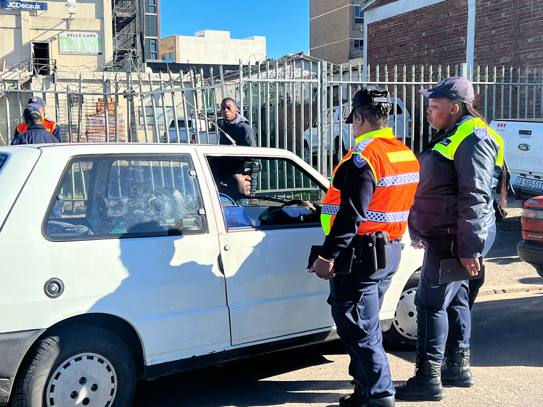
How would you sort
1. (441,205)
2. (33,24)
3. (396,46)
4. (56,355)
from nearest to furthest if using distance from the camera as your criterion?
(56,355) < (441,205) < (396,46) < (33,24)

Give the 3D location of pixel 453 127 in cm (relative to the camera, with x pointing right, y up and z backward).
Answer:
(113, 48, -355)

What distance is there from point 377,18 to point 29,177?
16.0m

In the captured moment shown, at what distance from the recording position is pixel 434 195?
11.6 feet

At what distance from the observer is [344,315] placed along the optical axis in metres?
3.21

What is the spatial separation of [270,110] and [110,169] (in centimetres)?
990

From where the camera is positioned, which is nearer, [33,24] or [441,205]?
[441,205]

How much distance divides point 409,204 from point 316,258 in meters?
0.65

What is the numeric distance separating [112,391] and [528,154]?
707 centimetres

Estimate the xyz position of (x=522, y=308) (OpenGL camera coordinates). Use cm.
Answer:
(256, -107, -582)

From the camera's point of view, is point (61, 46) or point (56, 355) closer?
point (56, 355)

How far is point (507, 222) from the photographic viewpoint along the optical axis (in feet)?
31.1

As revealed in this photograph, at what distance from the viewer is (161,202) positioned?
3.40 metres

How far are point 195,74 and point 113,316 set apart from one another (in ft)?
18.4

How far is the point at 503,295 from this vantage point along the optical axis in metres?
6.36

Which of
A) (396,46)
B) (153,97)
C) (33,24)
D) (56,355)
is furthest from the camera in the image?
(33,24)

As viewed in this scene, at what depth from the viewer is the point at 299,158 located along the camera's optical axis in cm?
411

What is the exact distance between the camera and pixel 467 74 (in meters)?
11.9

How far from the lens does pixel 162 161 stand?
3.46 metres

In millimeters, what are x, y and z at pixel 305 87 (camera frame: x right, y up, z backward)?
(548, 1885, -9266)

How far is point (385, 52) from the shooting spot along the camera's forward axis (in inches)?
677

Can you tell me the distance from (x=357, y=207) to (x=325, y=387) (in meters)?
1.47

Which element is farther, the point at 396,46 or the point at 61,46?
the point at 61,46
